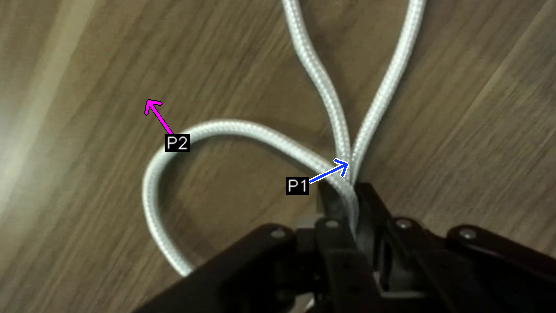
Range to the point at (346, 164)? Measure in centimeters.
Approx. 16.3 cm
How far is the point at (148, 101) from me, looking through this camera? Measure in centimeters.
Approx. 16.1 cm
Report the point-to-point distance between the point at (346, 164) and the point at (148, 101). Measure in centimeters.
Approx. 8.8 cm
